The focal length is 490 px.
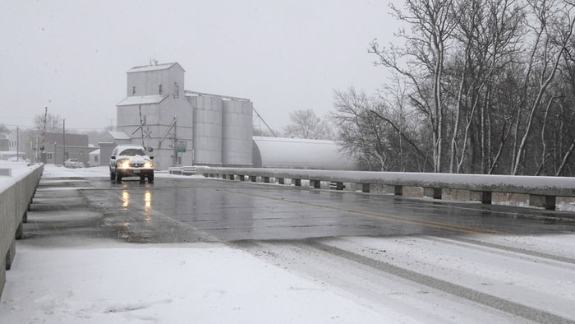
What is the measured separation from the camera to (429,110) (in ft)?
106

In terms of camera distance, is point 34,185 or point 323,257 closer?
point 323,257

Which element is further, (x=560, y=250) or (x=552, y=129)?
(x=552, y=129)

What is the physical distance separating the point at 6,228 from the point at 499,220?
941 cm

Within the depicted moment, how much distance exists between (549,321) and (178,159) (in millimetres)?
63638

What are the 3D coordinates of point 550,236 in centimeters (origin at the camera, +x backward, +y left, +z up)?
(-823, -441, -125)

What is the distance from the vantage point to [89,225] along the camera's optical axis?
29.2 ft

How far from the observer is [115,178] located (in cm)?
2673

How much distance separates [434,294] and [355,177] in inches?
694

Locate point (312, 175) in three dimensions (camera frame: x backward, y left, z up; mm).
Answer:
(-25172, -1284, -695)

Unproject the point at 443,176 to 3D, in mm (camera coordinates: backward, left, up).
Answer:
(-17094, -5417, -500)

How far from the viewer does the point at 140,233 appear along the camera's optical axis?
26.6ft

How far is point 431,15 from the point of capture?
2934 centimetres

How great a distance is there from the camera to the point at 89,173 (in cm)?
4588

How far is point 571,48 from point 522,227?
83.7 feet

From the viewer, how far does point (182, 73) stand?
224 ft

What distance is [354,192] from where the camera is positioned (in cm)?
2139

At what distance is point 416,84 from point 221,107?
42.6 metres

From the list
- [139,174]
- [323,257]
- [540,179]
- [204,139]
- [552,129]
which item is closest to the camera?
[323,257]

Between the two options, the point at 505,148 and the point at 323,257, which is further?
the point at 505,148

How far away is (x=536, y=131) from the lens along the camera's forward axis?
139 ft

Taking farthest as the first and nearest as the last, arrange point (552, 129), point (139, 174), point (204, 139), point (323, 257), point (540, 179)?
point (204, 139), point (552, 129), point (139, 174), point (540, 179), point (323, 257)

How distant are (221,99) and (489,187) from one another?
192ft
